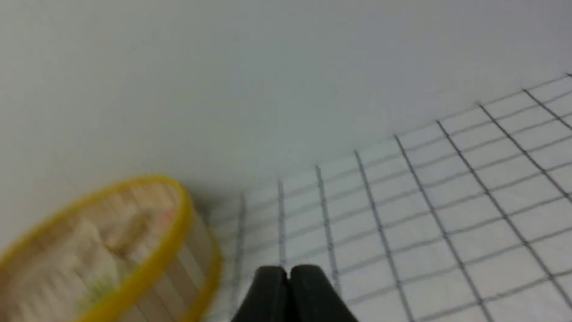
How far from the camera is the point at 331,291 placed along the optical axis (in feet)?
0.328

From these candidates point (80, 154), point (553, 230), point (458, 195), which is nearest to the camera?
point (553, 230)

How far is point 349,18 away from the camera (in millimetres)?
555

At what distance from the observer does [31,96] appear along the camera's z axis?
1.883 ft

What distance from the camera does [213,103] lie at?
23.19 inches

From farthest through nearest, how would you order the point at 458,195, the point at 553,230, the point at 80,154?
the point at 80,154
the point at 458,195
the point at 553,230

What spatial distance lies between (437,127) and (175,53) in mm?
291

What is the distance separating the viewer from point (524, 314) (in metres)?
0.358

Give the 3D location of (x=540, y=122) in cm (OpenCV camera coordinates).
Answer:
(24.1, -3.7, 53.7)

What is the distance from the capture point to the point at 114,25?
21.61 inches

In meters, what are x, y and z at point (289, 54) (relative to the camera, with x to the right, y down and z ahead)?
(0.003, -0.109, 0.569)

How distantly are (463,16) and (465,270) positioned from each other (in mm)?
266

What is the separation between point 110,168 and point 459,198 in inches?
14.55

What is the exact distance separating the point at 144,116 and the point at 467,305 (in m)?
0.373

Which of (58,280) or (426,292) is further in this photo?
(58,280)

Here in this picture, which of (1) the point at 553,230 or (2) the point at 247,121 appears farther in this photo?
(2) the point at 247,121

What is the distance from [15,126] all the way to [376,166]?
0.391m

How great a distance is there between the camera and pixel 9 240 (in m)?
0.656

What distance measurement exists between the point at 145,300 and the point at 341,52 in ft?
1.014

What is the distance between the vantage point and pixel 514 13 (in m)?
0.555

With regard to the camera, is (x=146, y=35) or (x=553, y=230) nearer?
(x=553, y=230)

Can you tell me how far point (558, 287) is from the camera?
362 millimetres

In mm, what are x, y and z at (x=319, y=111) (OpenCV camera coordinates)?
(36, -53, 597)
